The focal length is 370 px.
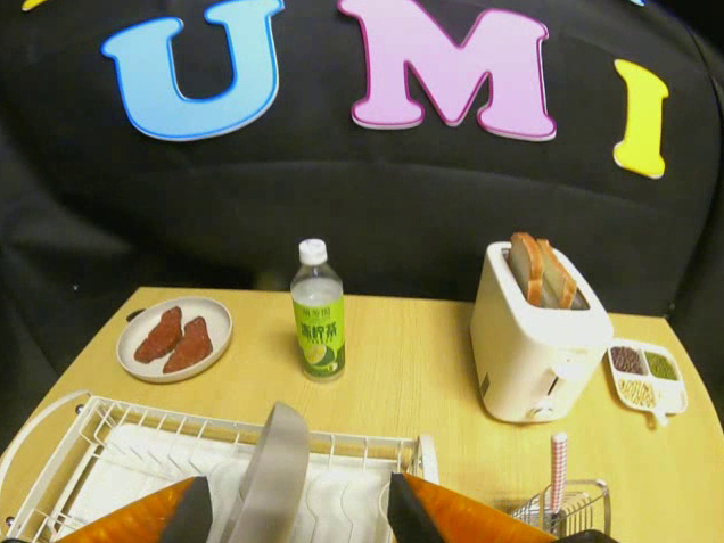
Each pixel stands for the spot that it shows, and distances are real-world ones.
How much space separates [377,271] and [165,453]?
507 mm

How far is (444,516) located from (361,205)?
1.915 feet

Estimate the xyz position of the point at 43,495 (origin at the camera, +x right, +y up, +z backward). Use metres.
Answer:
(-0.373, -0.290, -0.236)

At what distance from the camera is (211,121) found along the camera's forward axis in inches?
21.30

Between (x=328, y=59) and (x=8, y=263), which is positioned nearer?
(x=328, y=59)

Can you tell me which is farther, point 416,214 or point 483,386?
point 416,214

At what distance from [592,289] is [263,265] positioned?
0.704 meters

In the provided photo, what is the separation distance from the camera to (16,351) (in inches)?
24.29

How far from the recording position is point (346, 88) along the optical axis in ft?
1.707

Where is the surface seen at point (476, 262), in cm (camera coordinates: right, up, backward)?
(21.8, 2.6, -69.1)

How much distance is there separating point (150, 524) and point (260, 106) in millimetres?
614

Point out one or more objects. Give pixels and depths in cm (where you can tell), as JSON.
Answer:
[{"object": "upright plate", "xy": [260, 511]}, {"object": "dish rack", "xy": [66, 449], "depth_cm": 25.7}]

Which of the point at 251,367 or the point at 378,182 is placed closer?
the point at 251,367

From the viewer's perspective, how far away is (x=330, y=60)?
0.493 meters

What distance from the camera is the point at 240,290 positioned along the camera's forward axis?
73.4cm

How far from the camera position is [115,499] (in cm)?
26.4

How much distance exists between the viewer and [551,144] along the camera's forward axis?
55.8 cm

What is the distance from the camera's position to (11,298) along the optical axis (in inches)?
24.54
